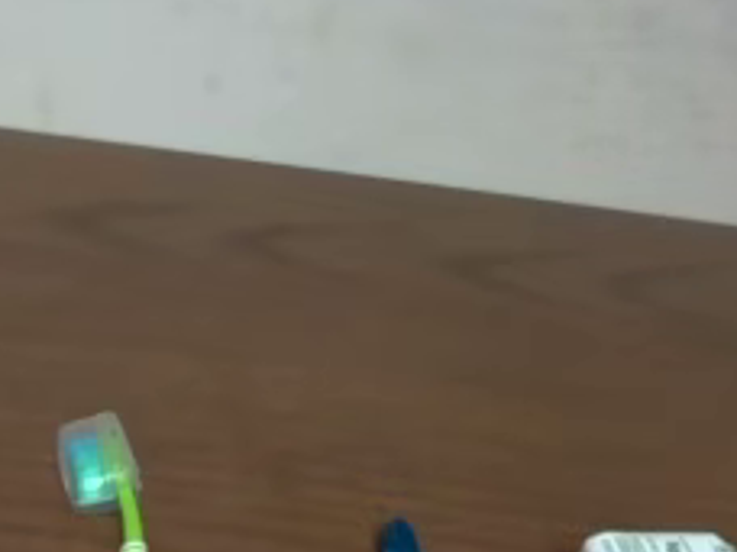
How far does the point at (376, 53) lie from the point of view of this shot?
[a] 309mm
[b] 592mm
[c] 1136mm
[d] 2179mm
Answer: [b] 592mm
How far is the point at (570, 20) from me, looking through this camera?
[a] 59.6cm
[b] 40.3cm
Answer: [a] 59.6cm
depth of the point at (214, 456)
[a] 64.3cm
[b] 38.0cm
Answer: [b] 38.0cm
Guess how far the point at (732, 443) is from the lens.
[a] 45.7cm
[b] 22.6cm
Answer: [a] 45.7cm
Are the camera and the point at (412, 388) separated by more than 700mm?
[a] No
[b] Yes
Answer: [a] No
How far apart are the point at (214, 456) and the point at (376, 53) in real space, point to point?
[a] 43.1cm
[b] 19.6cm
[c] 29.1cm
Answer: [c] 29.1cm
